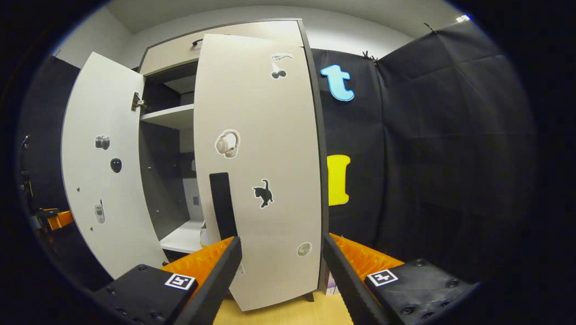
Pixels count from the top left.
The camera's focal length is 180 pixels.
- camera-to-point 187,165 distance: 654 mm.
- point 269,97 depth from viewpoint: 360 mm.
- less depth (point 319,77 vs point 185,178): Point 185,178.
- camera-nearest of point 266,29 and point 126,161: Point 126,161.
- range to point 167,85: 475 mm.
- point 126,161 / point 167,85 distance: 366 mm.
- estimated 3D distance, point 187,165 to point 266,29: 651 mm.
